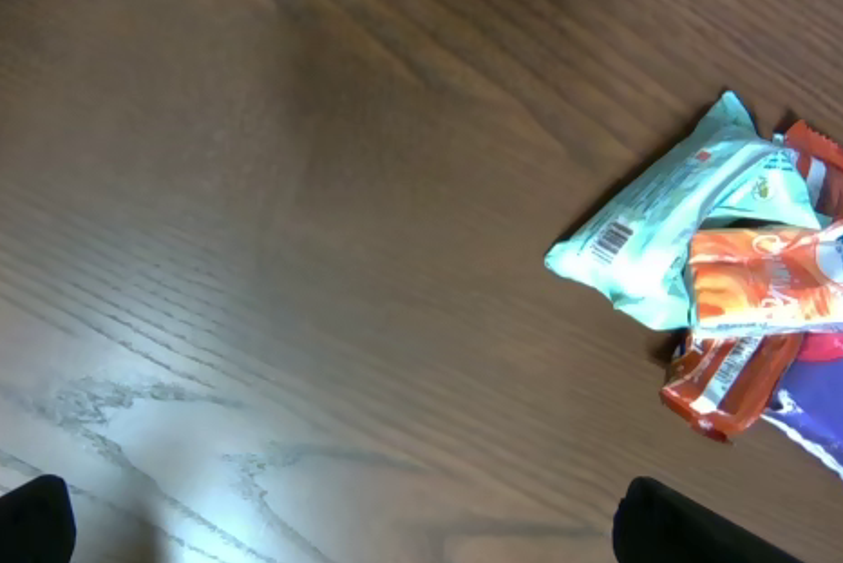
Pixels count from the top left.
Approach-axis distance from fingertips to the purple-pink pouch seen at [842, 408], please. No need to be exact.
about 16 centimeters
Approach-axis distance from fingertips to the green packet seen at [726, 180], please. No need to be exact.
about 19 centimeters
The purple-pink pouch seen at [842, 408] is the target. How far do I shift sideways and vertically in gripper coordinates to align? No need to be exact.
right 24 centimeters / down 10 centimeters
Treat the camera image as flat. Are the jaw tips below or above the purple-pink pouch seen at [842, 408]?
below
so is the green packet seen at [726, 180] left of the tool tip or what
nope
